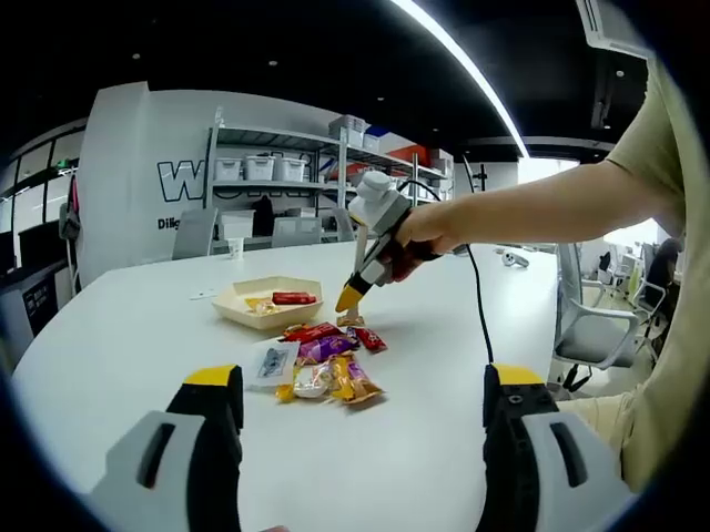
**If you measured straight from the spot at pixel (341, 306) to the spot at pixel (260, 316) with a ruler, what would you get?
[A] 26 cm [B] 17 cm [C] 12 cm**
[C]

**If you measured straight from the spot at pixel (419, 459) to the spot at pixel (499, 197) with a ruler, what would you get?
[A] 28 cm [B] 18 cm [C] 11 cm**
[A]

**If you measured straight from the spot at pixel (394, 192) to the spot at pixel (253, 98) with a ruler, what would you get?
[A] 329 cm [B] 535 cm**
[A]

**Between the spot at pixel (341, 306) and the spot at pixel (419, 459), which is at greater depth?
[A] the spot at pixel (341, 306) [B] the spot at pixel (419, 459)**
[A]

